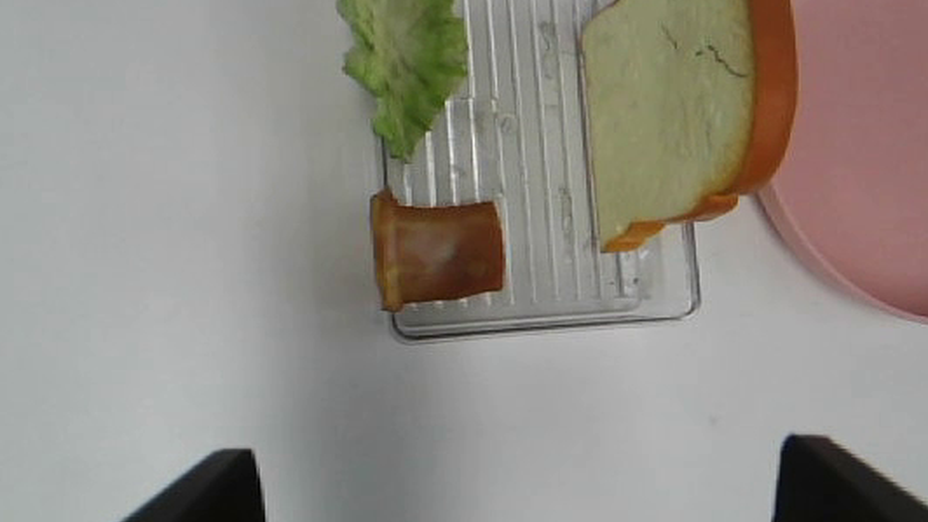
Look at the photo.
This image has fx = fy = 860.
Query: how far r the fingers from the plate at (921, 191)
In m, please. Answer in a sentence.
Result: I'd put it at 0.402 meters.
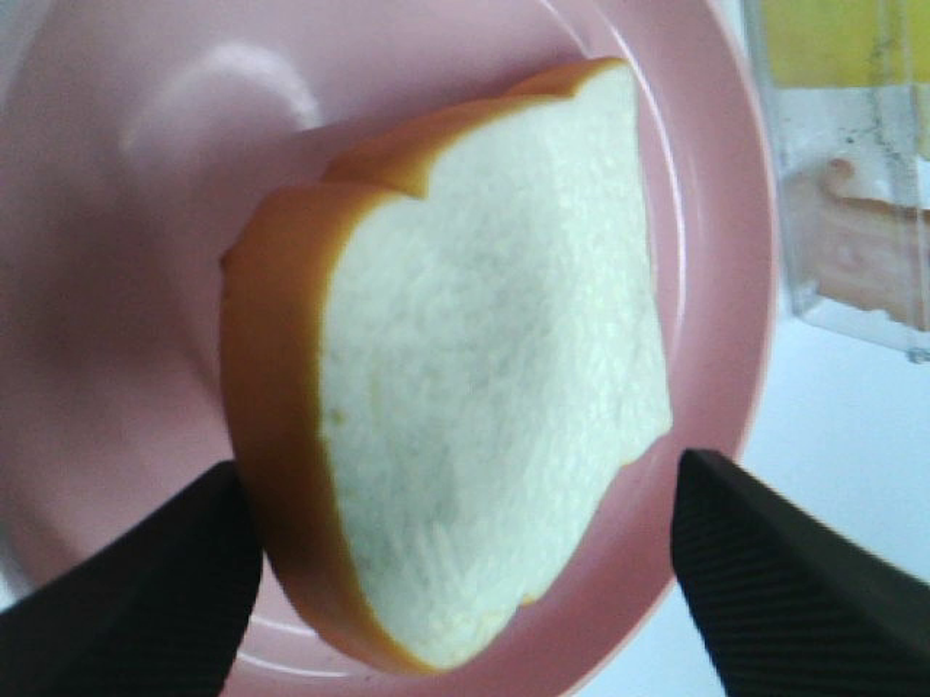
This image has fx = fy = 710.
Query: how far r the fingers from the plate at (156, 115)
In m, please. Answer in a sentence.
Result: I'd put it at 0.090 meters.
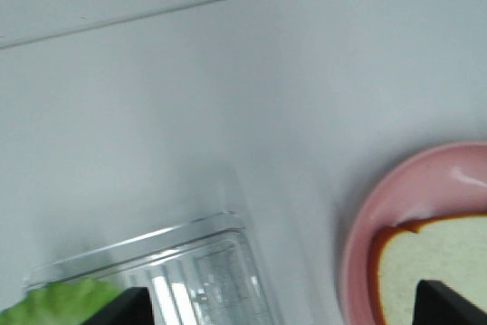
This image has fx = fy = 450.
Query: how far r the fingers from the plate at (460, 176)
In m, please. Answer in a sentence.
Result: I'd put it at 0.260 meters.
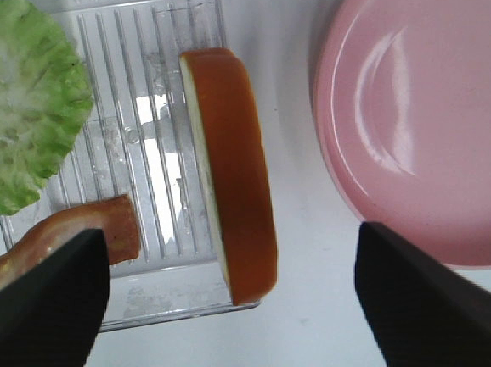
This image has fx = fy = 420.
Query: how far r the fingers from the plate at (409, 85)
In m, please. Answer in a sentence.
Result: I'd put it at 0.196 meters.
